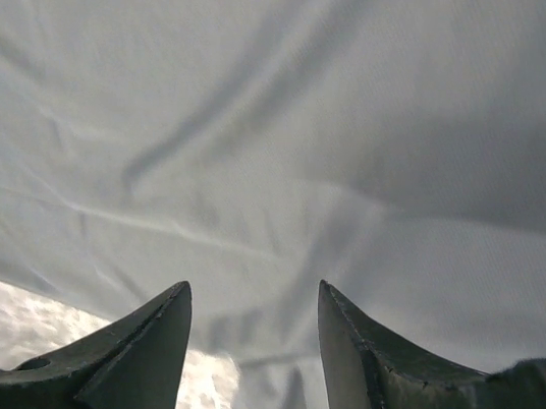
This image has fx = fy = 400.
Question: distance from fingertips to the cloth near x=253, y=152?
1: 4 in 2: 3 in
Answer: 2

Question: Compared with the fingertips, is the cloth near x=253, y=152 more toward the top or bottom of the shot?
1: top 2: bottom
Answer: 1

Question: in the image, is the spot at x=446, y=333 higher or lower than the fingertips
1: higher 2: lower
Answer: 2

